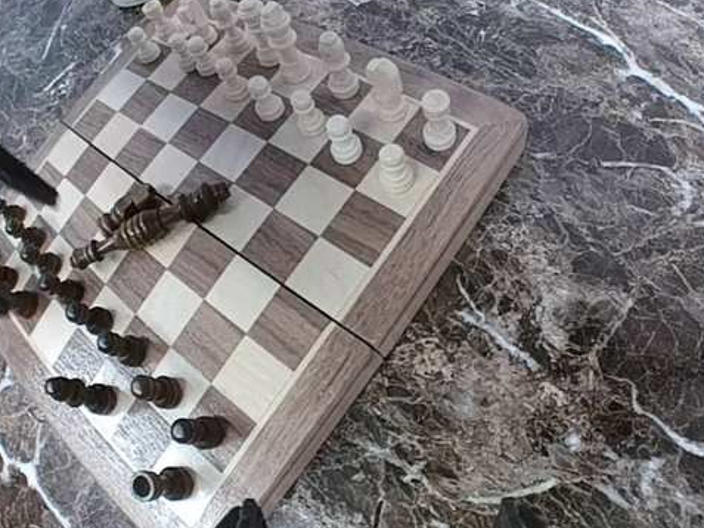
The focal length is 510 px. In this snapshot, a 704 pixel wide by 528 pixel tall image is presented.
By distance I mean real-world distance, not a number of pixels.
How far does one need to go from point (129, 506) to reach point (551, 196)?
27.1 cm

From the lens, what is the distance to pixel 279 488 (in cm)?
21.1

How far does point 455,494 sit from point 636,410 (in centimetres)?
9.6

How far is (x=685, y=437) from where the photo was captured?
197 millimetres

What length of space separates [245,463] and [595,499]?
6.39 inches

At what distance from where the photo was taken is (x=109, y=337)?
0.735 ft

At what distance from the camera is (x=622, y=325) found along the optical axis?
0.223m

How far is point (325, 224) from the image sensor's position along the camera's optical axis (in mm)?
246

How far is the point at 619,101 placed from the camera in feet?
0.870

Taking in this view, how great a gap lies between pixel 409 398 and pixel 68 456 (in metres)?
0.208

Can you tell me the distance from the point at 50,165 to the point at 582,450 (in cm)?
37.0

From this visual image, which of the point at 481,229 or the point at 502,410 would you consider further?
the point at 481,229

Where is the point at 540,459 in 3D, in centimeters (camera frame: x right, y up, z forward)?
(8.7, -9.0, 21.1)

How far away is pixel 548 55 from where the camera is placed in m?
0.286

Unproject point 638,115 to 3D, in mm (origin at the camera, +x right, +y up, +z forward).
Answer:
(169, 90, 260)

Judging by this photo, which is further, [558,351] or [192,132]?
[192,132]

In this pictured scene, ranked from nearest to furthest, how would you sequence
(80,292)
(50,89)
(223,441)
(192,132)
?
(223,441), (80,292), (192,132), (50,89)

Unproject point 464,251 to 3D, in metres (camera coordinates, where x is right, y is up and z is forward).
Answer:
(0.057, 0.006, 0.254)

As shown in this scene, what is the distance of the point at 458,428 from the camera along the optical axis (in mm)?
224

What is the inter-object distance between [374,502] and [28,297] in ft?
0.764

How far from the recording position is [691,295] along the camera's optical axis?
0.219 metres

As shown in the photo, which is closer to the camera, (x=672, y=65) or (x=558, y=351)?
(x=558, y=351)

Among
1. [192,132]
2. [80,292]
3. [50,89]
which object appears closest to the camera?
[80,292]
